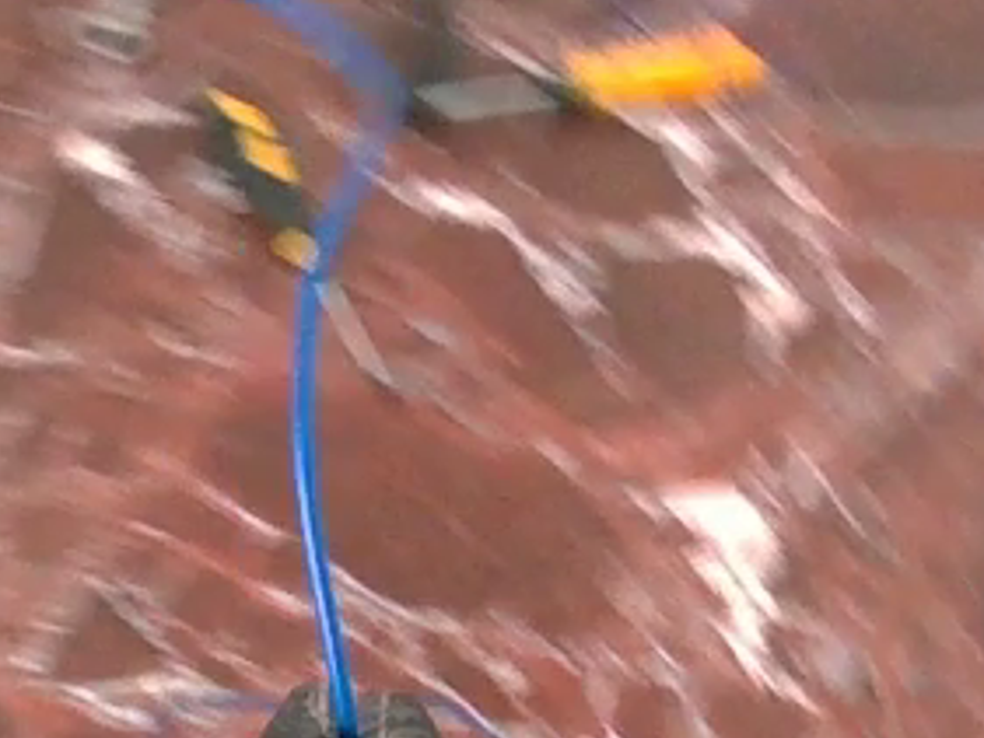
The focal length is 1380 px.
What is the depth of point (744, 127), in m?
0.561
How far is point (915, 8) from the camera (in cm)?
58.2
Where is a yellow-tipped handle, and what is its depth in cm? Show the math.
Position in the image: (688, 64)
Endpoints: (569, 87), (752, 56)
Apparent size = sqrt((752 - 569)^2 + (87 - 56)^2) = 186 px
Real size: about 7.7 cm
Depth = focal length * real size / apparent size = 1380 * 7.7 / 186 = 57.1 cm
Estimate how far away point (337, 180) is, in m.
0.566
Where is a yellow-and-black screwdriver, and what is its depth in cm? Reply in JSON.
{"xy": [243, 141], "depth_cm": 55.1}
